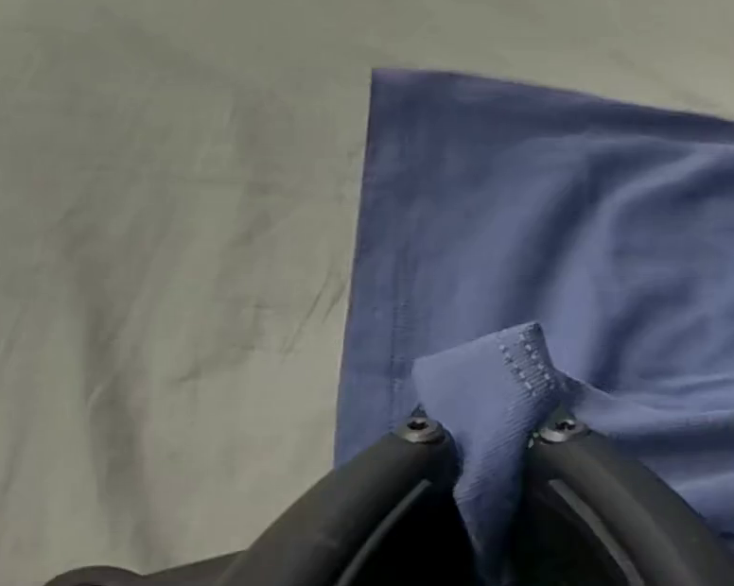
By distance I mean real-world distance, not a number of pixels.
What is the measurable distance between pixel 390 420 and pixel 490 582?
0.188 feet

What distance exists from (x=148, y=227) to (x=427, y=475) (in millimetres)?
135

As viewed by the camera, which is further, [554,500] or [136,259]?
[136,259]

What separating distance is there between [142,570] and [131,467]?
0.096ft

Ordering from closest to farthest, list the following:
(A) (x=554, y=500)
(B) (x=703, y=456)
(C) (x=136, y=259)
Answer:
(A) (x=554, y=500), (B) (x=703, y=456), (C) (x=136, y=259)

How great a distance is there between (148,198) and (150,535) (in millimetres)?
111

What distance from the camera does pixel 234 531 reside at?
0.454ft

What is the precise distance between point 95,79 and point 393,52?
5.42 inches

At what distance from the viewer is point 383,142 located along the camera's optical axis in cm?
19.2

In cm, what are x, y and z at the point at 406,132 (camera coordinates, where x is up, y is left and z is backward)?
(5.9, -1.4, -19.4)

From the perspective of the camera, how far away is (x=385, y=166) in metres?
0.188

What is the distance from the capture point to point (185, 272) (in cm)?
17.3

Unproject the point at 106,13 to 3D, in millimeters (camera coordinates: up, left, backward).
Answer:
(131, 142, -236)

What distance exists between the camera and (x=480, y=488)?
9.1 centimetres

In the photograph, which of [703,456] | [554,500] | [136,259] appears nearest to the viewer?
[554,500]

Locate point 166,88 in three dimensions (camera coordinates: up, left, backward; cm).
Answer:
(8.1, 8.9, -21.0)

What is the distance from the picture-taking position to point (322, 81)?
21.3 centimetres

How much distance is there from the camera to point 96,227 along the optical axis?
0.588ft

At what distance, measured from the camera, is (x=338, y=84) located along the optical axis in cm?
21.3

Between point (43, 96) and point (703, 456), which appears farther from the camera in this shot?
point (43, 96)

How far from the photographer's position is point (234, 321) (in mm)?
166

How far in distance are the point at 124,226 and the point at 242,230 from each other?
1.72 inches
